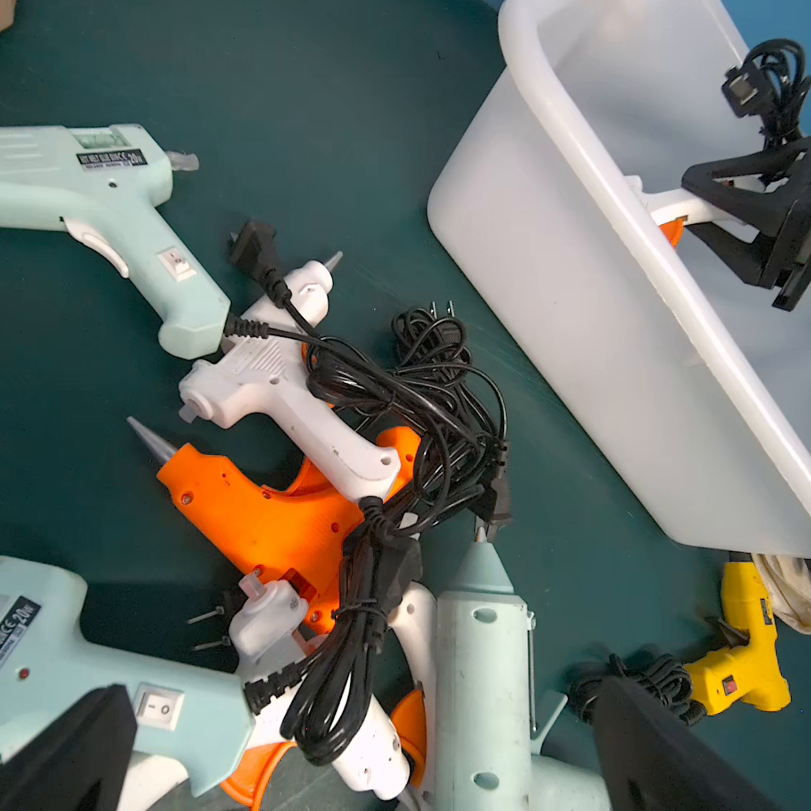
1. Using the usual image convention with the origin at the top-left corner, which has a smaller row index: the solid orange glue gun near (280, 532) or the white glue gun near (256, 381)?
the white glue gun
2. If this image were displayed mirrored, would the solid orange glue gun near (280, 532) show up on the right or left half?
right
